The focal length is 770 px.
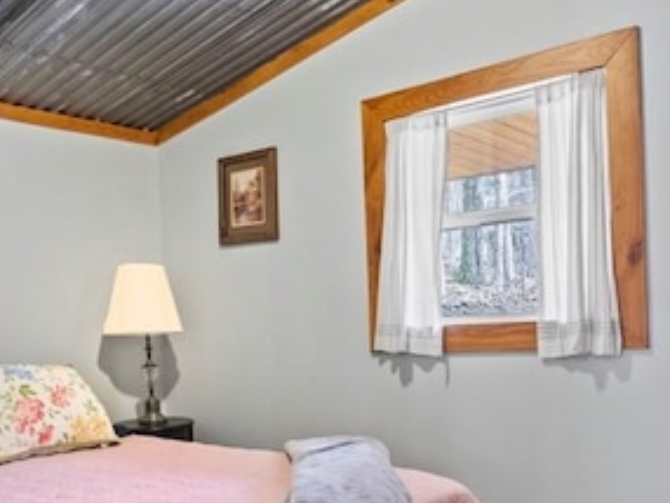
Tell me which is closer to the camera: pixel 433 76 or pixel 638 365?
pixel 638 365

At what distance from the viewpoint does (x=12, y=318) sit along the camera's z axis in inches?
134

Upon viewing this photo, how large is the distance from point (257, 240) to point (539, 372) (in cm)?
147

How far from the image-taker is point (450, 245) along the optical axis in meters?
3.11

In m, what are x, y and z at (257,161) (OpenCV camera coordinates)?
(-0.38, -0.42, 3.67)

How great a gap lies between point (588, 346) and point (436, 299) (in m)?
0.62

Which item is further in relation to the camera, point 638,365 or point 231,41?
point 231,41

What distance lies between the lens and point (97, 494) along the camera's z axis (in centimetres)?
212

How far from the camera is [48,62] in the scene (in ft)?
10.6

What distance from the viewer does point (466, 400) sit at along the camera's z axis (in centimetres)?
298

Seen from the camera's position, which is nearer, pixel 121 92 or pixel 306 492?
pixel 306 492

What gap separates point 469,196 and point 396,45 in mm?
709

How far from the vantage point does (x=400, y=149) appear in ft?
10.4

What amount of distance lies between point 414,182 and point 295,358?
0.99 meters

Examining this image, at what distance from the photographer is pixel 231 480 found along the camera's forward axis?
7.43 ft

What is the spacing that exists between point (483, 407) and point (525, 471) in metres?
0.28

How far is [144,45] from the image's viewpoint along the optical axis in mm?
3256

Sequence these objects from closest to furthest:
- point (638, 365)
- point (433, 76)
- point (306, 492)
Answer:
point (306, 492)
point (638, 365)
point (433, 76)

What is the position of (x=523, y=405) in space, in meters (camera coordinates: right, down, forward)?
(0.69, 0.58, 2.85)

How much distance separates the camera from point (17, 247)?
3469 mm

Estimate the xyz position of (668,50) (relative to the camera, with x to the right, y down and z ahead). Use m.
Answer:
(1.08, -0.65, 2.65)

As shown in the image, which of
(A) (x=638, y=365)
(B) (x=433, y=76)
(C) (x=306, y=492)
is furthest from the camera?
(B) (x=433, y=76)

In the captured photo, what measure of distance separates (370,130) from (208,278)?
3.84 feet
